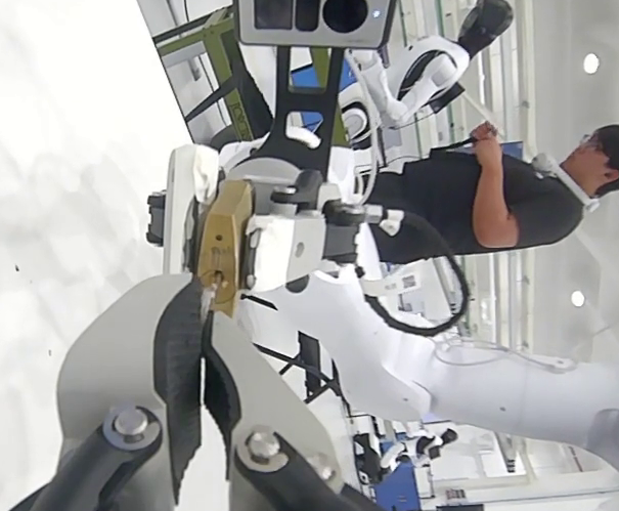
Quick check: how far is pixel 476,449 from pixel 588,342, in meters? Answer in a sentence. It's about 1.80 metres.
At what distance from the camera does pixel 457,479 appear, in meters? Tell me briefly. Roughly 5.17 metres from the viewpoint.
Pixel 96,43 to pixel 510,70, how far, in meters? Tell me briefly. Looks like 6.05 metres.
Compared to pixel 173,59, how much farther from the lens is pixel 588,342, in meters? Tell me briefly. Roughly 4.10 metres.
Tell me if pixel 96,43 is beyond 0.2 metres from the camera. Yes or no? Yes
